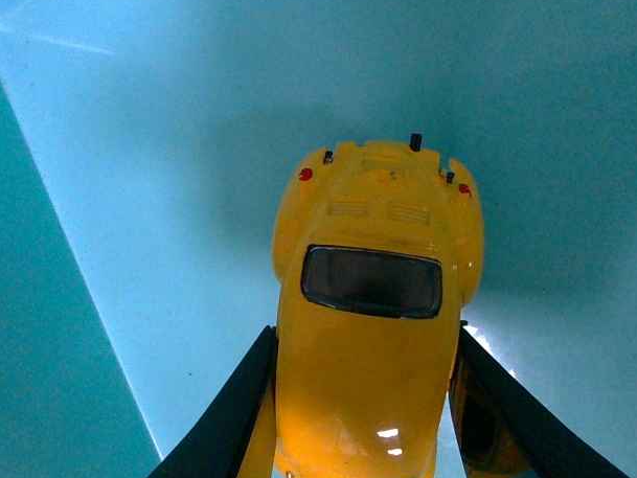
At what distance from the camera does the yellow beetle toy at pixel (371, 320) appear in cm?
7.8 cm
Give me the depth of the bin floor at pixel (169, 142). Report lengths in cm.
13.1 cm
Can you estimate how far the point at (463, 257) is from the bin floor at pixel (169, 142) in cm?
9.5 cm
